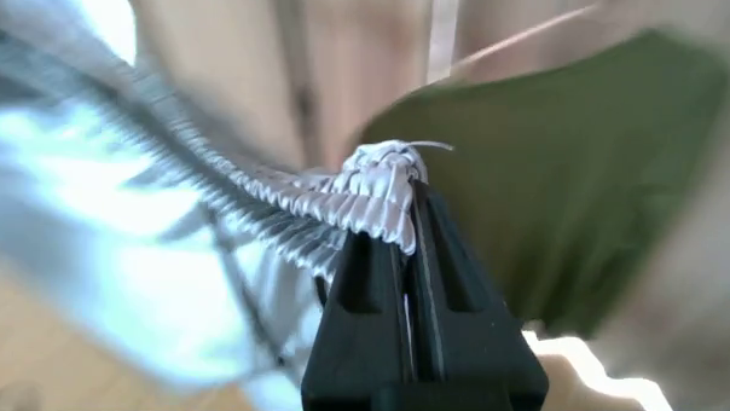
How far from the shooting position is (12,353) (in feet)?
4.162

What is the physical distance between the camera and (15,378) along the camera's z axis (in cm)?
121.2

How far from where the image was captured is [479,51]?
0.701 metres

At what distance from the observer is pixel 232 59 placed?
1071 mm

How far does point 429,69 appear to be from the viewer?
78.4cm
